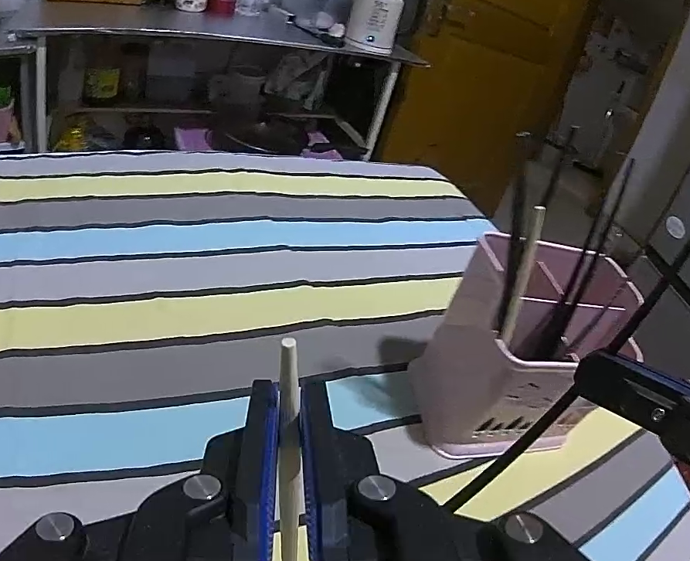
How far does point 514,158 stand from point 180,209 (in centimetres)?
194.3

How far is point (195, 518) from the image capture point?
0.233 ft

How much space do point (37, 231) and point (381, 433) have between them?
1.170 ft

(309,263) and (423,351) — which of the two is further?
(309,263)

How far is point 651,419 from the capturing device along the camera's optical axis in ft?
0.46

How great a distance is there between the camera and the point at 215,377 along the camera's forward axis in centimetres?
33.3

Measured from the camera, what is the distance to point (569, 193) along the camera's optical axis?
10.316 ft

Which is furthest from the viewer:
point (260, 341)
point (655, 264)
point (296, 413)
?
point (655, 264)

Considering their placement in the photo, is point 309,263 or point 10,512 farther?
point 309,263

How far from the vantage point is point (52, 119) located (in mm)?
1173

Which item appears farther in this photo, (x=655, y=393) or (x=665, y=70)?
(x=665, y=70)

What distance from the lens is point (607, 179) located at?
2929 mm

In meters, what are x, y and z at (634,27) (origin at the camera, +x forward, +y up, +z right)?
(2.941, 2.005, 2.434)

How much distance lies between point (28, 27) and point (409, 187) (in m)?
0.95

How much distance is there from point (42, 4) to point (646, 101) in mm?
3221

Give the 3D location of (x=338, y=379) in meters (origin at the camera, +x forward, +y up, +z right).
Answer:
(0.365, -0.077, -0.005)

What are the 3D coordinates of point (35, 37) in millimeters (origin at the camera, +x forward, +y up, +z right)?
(822, 567, -700)

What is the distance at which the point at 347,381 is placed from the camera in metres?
0.37

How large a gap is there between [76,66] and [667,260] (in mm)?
1734

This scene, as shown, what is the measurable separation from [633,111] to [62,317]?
165.97 inches

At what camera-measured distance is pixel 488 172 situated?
2051mm

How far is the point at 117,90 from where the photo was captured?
128.9cm

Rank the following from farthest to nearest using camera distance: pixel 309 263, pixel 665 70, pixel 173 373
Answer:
pixel 665 70 > pixel 309 263 > pixel 173 373
